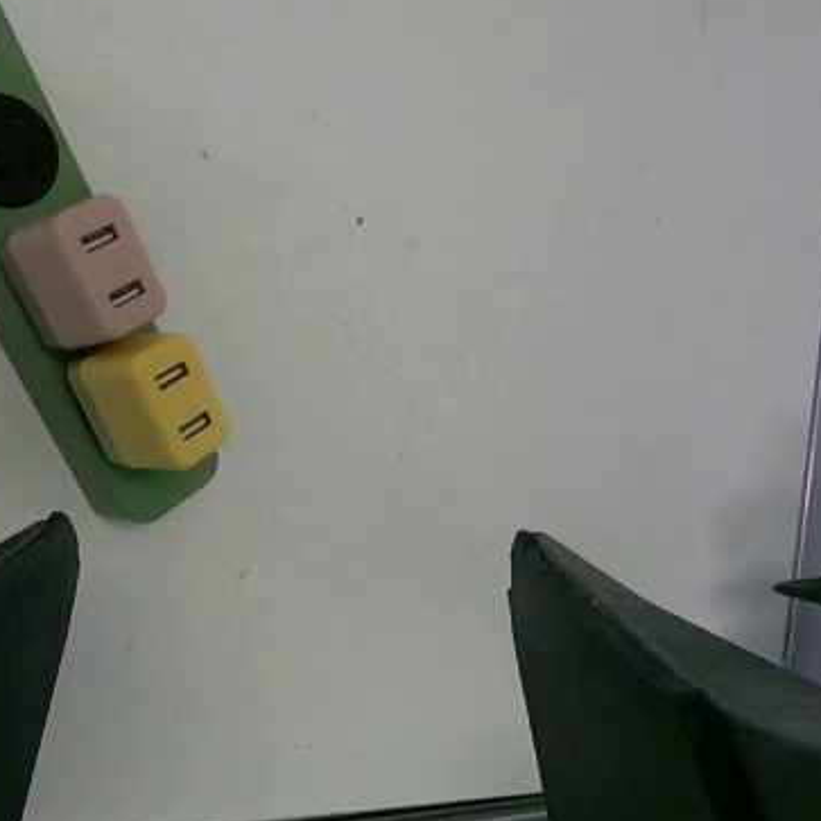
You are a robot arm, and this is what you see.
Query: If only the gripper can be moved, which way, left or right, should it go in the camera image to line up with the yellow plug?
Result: Left
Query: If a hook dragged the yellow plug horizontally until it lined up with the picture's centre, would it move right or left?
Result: Right
